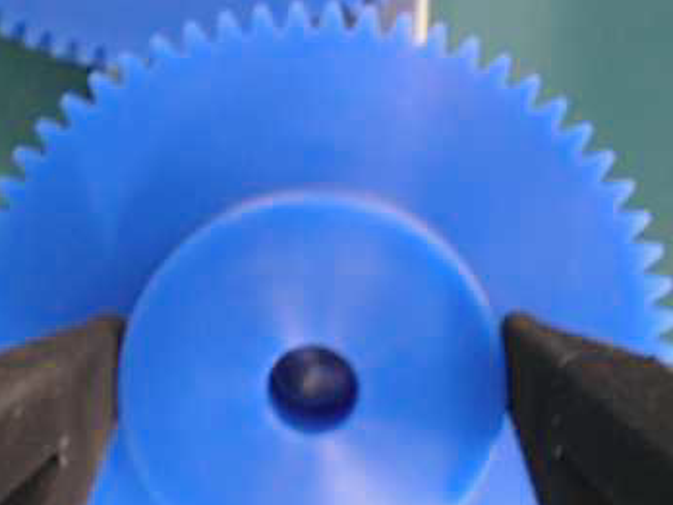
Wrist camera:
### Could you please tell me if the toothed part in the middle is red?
No, it isn't red.

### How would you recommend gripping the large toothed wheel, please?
Gently, by its raised central hub.

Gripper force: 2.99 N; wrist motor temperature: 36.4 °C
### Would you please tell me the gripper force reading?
2.99 N

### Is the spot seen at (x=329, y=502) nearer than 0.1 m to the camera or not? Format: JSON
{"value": false}

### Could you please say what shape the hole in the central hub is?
It is round.

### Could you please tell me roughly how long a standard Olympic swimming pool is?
A standard Olympic swimming pool is 50 metres long.

